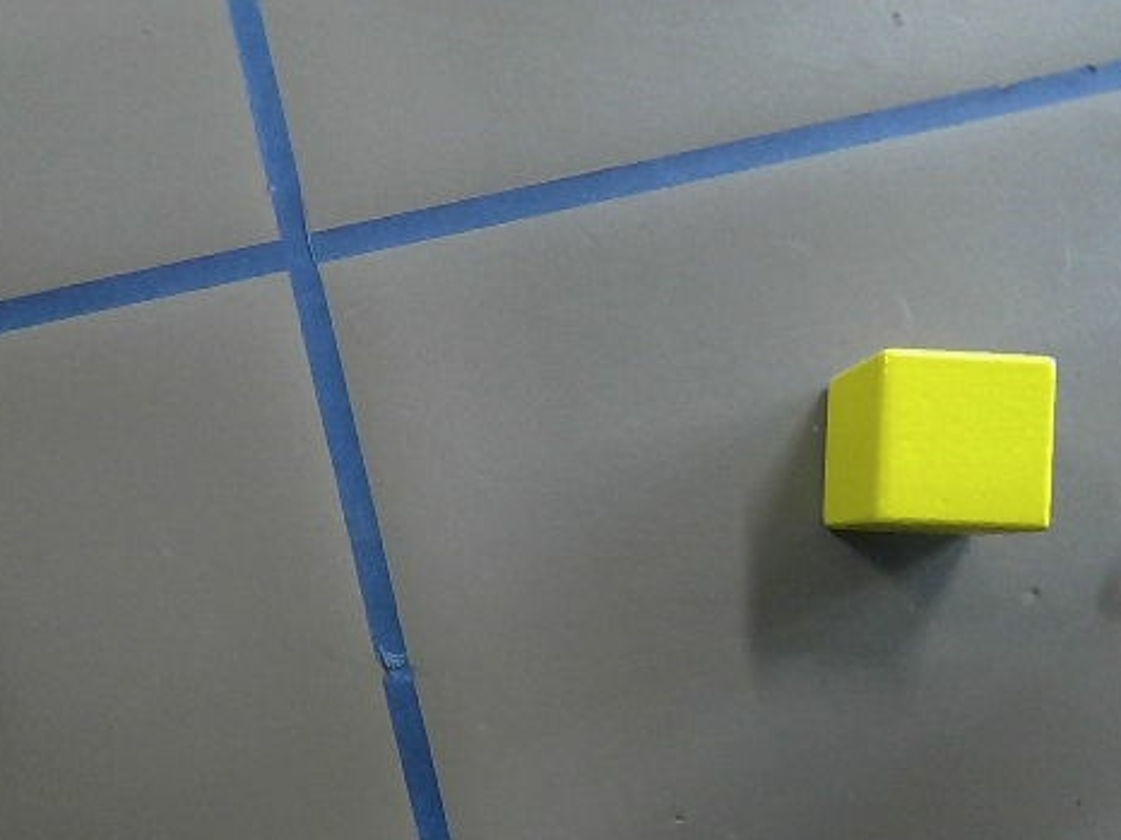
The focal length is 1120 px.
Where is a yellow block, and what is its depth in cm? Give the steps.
Pixel: (939, 432)
Endpoints: (829, 437), (1052, 445)
Size in the image = √((1052 - 829)² + (445 - 437)²) = 223 px
Real size ≈ 6.2 cm
Depth = focal length · real size / size in the image = 1120 · 6.2 / 223 = 31.1 cm
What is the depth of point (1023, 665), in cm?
36.2
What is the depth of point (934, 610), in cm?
36.1
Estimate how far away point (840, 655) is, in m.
0.359
